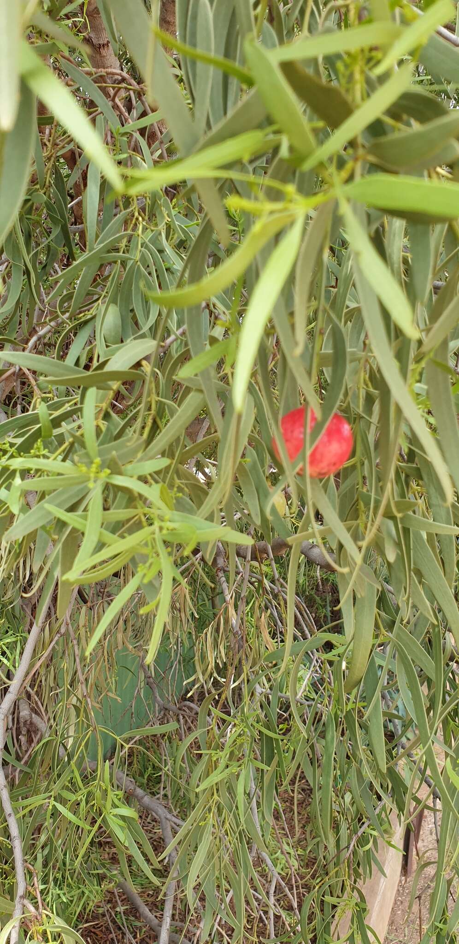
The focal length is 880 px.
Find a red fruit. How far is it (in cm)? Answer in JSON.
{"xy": [324, 445], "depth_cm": 29.3}
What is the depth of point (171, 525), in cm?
30.2
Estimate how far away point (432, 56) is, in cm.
27.5
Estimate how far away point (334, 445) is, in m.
0.30
